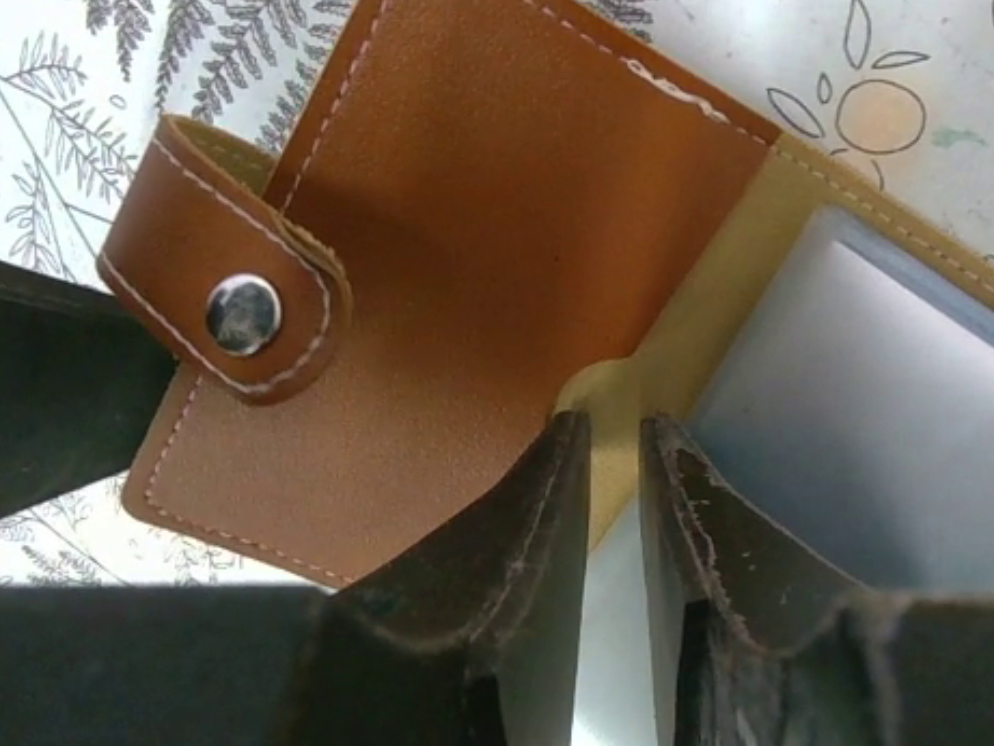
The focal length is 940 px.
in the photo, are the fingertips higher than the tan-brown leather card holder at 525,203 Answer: no
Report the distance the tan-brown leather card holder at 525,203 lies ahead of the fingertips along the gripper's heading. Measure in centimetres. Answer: 1.3
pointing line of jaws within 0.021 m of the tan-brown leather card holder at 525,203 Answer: no
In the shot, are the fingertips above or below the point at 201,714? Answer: above
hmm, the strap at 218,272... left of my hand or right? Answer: left
